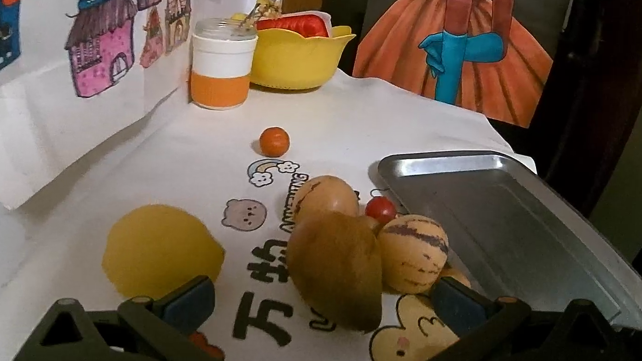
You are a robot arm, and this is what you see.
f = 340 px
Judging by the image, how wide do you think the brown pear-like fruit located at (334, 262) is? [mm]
49
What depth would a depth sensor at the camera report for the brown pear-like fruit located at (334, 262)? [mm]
166
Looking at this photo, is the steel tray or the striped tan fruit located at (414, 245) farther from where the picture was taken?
steel tray
